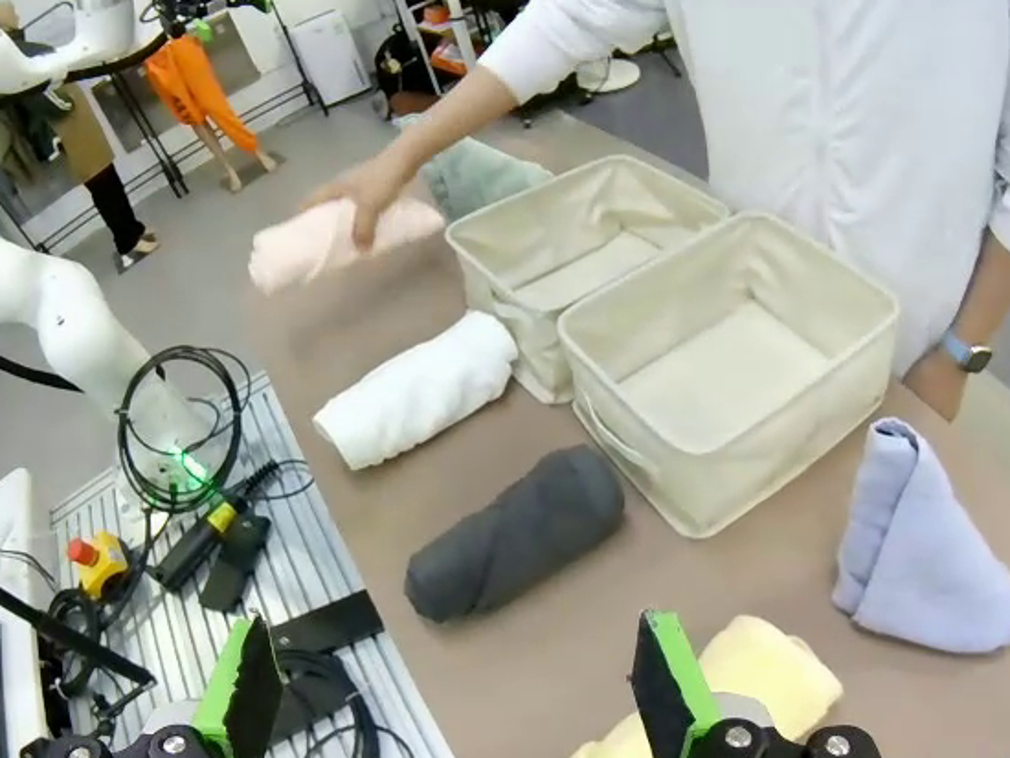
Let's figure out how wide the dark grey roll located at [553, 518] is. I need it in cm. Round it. 8cm
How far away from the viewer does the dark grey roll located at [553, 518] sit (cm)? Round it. 57cm
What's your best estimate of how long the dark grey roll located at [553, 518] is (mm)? 213mm
